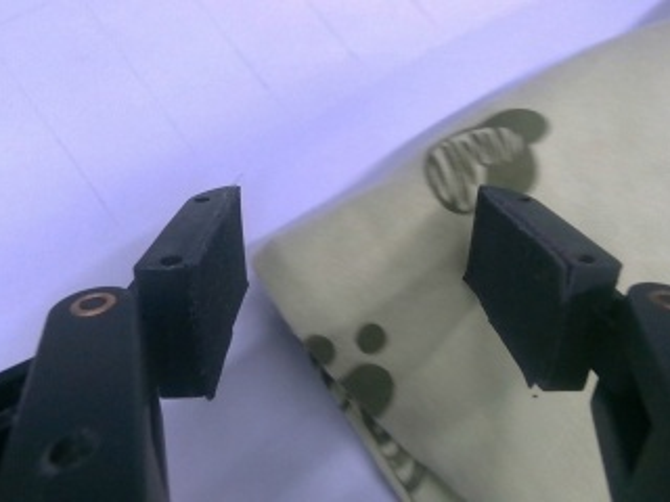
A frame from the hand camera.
What's the camera depth reading for point (7, 153)? A rough figure will do. -> 13 cm
If I'm looking through this camera, how far away is point (415, 172)? A rough figure will do. -> 11 cm
Point (451, 252) or point (118, 42), which one's closer? -> point (451, 252)
Depth of point (271, 231) from the viewer? A rough figure will do. -> 13 cm
Work out how far point (68, 310) is from the camera's viewpoint. A rough figure will do. -> 7 cm
Along the viewing direction, how far away is point (352, 76)? A rough figure will do. -> 14 cm
